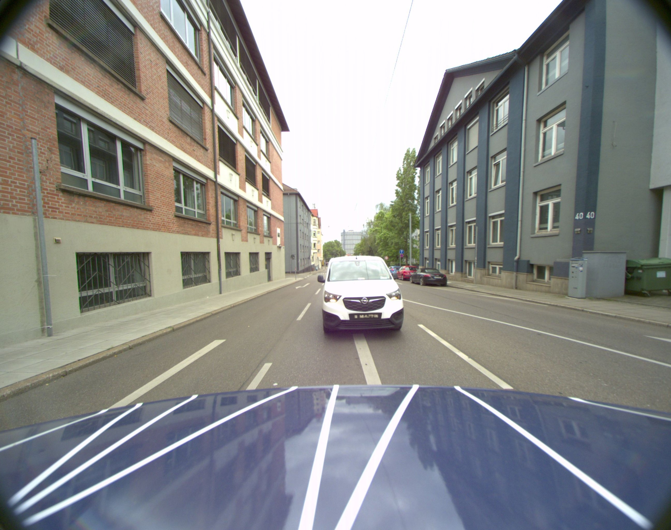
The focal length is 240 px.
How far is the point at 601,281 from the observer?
368 inches

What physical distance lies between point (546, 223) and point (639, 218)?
3.61m

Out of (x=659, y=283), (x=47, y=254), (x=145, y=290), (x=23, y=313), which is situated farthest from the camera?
(x=659, y=283)

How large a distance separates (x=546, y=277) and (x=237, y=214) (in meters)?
18.2

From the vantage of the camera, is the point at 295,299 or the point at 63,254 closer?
the point at 63,254

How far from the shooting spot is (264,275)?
2092 cm

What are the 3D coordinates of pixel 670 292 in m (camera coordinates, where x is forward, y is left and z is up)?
(8.85, -12.53, -0.95)

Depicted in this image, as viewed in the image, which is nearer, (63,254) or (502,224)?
(63,254)

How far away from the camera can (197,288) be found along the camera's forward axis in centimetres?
1099

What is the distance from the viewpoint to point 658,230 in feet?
32.5

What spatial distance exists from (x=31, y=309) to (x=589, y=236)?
1779 cm

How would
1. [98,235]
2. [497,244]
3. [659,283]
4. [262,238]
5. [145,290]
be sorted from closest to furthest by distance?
[98,235] → [145,290] → [659,283] → [497,244] → [262,238]

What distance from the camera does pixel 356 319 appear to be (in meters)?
4.67

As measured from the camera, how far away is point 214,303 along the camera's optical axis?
10.8 metres

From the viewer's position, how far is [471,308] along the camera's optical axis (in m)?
8.79

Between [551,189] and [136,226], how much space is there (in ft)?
57.9

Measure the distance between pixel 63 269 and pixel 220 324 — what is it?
3.77 meters

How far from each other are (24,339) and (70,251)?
81.0 inches

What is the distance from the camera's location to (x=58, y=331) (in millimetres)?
5455

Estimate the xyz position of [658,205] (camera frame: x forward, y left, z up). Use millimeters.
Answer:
(9844, -13425, 2588)

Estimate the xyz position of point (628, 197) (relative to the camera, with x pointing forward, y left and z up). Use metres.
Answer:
(9.82, -12.17, 2.93)

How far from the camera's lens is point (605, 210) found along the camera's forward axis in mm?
9869

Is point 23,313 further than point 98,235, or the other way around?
point 98,235
